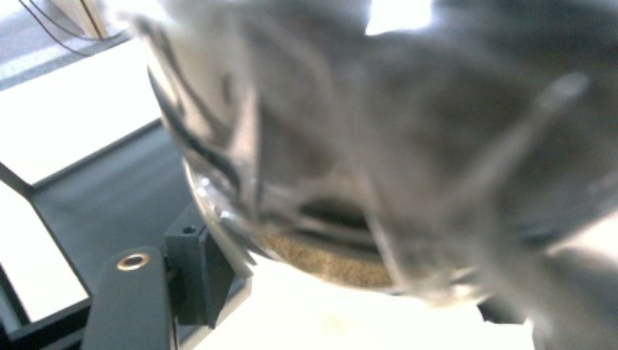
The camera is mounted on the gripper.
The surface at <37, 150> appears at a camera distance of 32.0 centimetres.
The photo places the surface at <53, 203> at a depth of 28.7 centimetres.
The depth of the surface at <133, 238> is 26.9 centimetres.
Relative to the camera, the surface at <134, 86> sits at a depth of 38.6 centimetres.
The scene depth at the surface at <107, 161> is 31.9 centimetres.
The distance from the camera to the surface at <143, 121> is 35.2 centimetres.
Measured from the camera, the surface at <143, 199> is 29.5 centimetres away.
